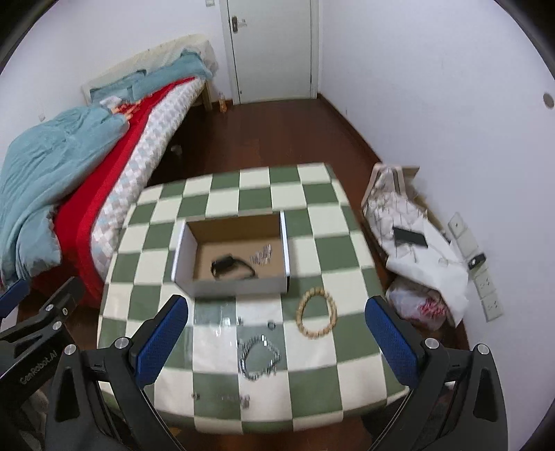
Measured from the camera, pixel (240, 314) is 0.33 m away.
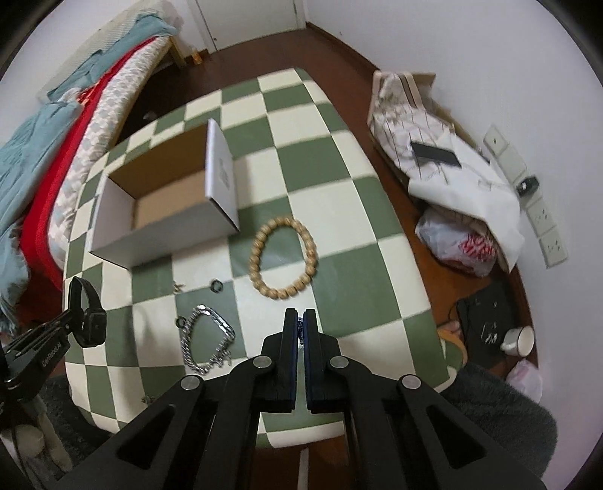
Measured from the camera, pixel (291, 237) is 0.24 m away.
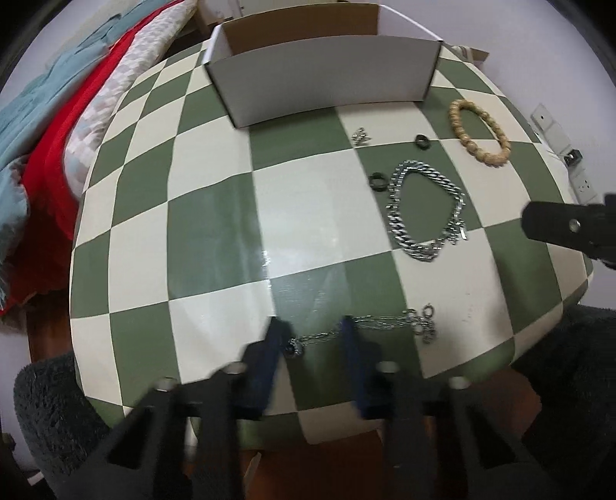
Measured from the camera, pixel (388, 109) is 0.17 m away.
